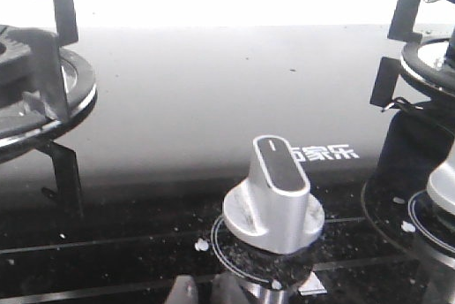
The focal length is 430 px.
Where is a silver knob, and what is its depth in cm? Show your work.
Pixel: (271, 210)
Edge pixels: (256, 246), (298, 163)
Apparent size = √((298 - 256)² + (246 - 163)²) = 93 px
True size ≈ 3.6 cm
Distance = focal length · true size / apparent size = 430 · 3.6 / 93 = 16.6 cm
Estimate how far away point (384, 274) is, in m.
0.180
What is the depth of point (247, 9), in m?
0.577
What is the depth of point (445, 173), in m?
0.204
